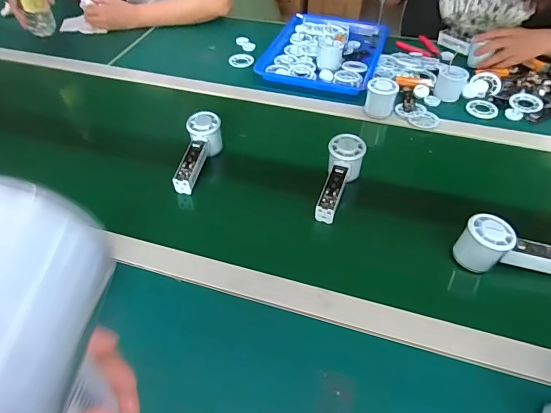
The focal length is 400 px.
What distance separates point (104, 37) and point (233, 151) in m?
0.600

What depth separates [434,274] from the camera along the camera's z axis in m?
0.563

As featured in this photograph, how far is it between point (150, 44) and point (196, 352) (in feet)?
2.781

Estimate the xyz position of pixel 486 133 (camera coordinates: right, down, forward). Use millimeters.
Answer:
(396, -137, 761)

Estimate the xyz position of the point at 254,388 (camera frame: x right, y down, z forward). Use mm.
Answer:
(-23, 196, 428)

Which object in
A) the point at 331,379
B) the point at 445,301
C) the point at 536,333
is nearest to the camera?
the point at 331,379

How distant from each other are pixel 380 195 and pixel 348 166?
6.6 cm

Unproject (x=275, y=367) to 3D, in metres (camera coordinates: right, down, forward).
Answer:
(0.000, 0.178, 0.440)

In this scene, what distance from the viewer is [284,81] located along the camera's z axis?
0.884 meters

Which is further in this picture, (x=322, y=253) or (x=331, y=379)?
(x=322, y=253)

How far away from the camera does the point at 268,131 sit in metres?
0.780

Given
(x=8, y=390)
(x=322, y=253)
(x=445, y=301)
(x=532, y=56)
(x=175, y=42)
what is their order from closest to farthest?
(x=8, y=390) < (x=445, y=301) < (x=322, y=253) < (x=532, y=56) < (x=175, y=42)

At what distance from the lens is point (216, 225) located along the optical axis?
2.555 ft

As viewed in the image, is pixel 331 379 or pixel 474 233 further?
pixel 474 233

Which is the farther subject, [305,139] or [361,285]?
[305,139]

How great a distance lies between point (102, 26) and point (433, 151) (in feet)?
2.946

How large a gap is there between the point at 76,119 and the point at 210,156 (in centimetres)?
59.0

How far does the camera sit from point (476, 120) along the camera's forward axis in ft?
2.568

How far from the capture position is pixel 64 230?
0.120 meters

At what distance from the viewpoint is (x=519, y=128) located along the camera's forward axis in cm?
76.5

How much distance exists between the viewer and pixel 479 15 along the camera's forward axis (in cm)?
104.7

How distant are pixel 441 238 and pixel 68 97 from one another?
3.229 feet

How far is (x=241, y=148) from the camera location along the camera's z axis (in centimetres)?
75.7
